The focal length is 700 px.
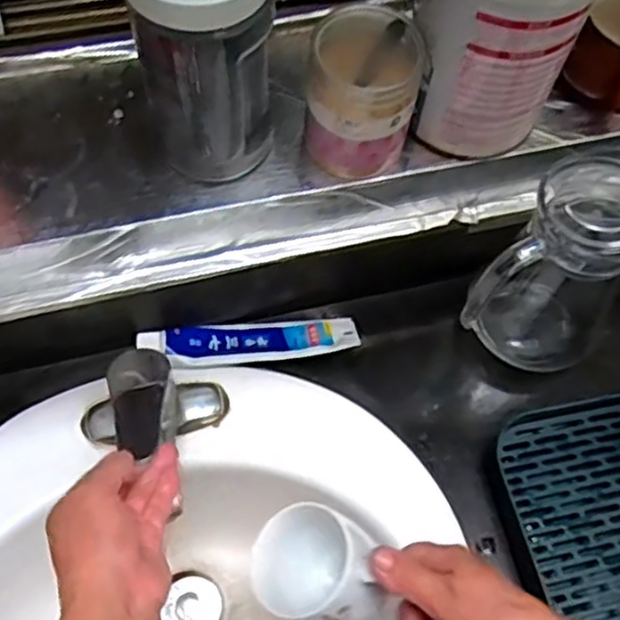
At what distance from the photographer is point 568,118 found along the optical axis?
63.3 centimetres

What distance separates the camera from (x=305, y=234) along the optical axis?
2.085 ft

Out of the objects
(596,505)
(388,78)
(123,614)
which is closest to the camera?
(123,614)

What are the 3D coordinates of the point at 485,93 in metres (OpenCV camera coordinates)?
(0.128, -0.158, 0.513)

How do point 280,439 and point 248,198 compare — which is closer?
point 248,198

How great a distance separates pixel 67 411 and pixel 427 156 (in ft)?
1.276

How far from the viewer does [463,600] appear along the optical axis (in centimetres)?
41.5

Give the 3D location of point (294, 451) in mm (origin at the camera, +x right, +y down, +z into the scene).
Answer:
(-14, 128, 629)

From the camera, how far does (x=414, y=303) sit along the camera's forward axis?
83.3 cm

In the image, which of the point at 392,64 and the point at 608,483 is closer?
the point at 392,64

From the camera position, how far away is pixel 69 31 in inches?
23.97

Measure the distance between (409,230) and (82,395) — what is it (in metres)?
0.333

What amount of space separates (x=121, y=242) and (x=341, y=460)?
0.268 metres

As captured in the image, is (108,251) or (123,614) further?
(108,251)

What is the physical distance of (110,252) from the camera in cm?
57.0

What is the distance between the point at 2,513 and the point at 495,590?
41.3 centimetres

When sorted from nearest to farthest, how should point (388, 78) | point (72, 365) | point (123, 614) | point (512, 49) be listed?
point (123, 614) → point (512, 49) → point (388, 78) → point (72, 365)

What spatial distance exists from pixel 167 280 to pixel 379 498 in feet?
0.866

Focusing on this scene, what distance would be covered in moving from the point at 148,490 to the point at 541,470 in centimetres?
35.0

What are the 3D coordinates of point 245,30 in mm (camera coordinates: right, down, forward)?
(-43, -186, 471)

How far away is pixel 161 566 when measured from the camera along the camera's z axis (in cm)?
41.0

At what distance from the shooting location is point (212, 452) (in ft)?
2.026

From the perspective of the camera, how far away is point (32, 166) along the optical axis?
56.9 cm
